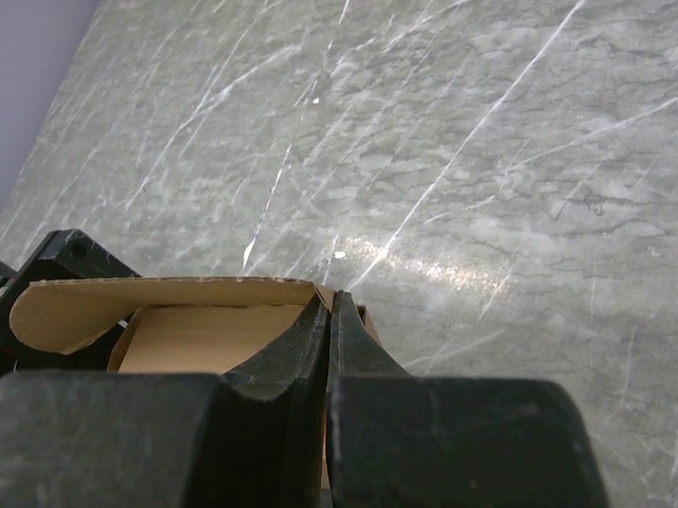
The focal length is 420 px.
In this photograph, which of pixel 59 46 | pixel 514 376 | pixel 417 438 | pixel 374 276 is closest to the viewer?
pixel 417 438

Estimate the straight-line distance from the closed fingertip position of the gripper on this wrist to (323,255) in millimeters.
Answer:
155

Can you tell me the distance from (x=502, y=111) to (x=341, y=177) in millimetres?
120

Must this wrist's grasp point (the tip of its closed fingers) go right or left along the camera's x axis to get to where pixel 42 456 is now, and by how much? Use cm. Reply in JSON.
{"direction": "left", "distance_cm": 1.7}

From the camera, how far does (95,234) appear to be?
46.1 cm

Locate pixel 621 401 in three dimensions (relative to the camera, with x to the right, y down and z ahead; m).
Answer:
(0.131, 0.071, 0.196)

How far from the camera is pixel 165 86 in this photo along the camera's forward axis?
1.567 feet

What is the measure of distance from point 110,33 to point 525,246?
0.649 meters

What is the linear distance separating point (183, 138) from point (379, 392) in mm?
452

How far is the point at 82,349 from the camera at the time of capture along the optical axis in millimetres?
214

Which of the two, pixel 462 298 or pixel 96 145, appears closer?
pixel 462 298

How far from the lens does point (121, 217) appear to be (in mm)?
446

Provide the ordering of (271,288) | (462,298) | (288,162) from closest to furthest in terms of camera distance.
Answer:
(271,288), (462,298), (288,162)

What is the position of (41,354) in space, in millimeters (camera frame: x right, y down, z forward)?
(-146, 49, 197)

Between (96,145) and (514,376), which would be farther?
(96,145)

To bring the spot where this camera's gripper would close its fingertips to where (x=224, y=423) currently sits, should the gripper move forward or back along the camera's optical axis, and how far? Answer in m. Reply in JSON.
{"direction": "back", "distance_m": 0.114}

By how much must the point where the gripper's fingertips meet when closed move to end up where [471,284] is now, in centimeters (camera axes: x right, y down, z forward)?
(7.9, 0.1, 9.7)

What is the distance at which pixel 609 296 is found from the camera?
0.690 ft

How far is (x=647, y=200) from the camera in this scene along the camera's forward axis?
0.214 m

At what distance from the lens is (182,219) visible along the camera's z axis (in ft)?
1.293

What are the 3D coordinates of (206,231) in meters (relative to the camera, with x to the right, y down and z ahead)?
(-0.126, -0.018, 0.373)

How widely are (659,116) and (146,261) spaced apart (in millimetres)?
414

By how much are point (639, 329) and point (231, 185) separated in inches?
12.45

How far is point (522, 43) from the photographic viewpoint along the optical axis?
274 mm

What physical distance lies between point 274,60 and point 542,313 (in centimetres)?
32.5

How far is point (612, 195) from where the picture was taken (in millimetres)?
223

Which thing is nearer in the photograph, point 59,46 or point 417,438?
point 417,438
